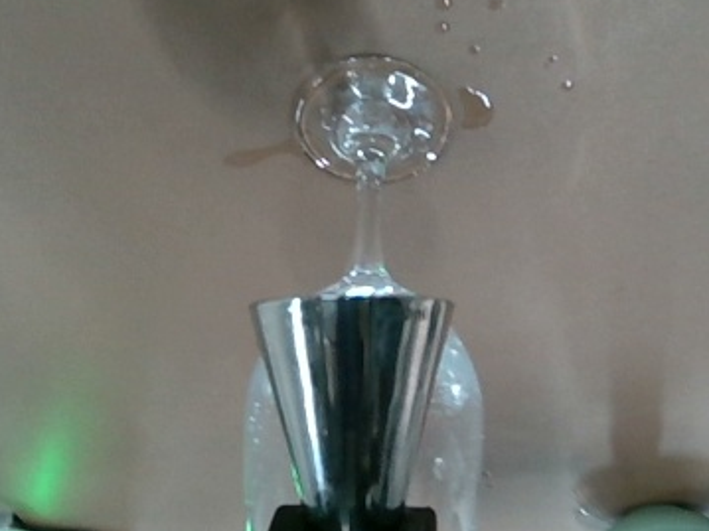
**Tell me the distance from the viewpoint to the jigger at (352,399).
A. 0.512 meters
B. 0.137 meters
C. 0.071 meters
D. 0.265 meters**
B. 0.137 meters

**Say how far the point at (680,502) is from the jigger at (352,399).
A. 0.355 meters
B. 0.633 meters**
B. 0.633 meters

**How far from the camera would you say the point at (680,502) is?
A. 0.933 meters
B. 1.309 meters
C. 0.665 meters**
C. 0.665 meters

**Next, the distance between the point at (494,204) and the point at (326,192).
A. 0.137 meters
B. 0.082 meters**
B. 0.082 meters

